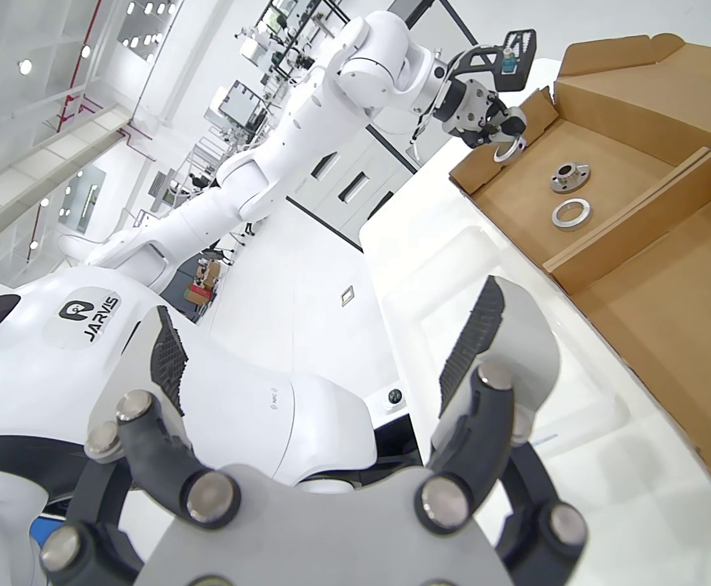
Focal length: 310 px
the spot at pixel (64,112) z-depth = 4381 mm.
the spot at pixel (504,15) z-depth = 2273 mm.
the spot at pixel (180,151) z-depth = 5334 mm.
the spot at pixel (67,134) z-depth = 4288 mm.
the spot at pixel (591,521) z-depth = 304 mm.
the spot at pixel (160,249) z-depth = 494 mm.
